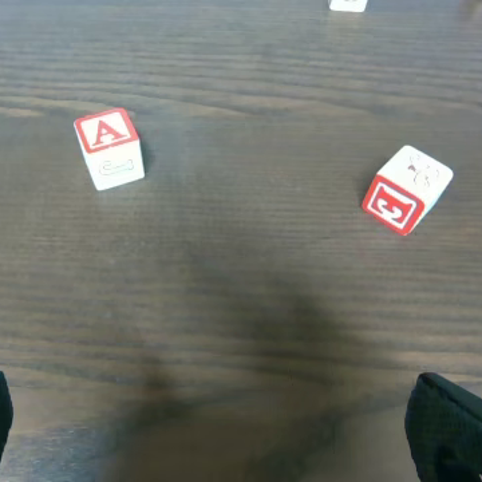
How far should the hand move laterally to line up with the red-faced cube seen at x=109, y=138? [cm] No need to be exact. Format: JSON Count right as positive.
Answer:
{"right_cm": -5}
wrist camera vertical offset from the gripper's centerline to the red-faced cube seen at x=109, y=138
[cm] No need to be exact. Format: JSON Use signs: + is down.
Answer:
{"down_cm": -2}
